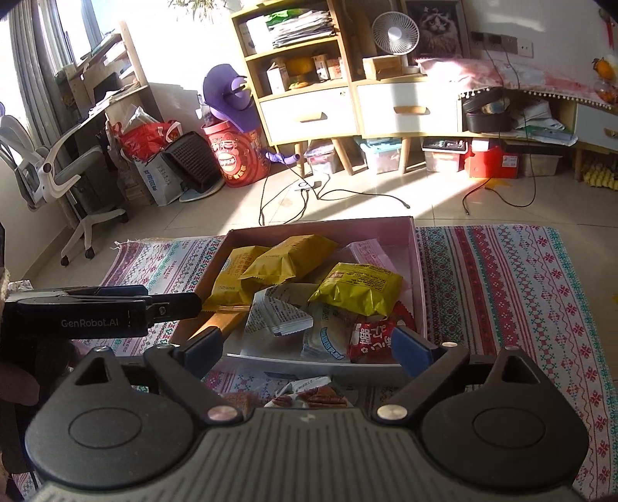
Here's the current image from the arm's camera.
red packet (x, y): [371, 340]
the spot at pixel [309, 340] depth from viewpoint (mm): 261
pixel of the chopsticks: no chopsticks in this image
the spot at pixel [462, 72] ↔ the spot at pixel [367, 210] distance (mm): 649
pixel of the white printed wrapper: [280, 309]
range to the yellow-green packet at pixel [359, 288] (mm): 254
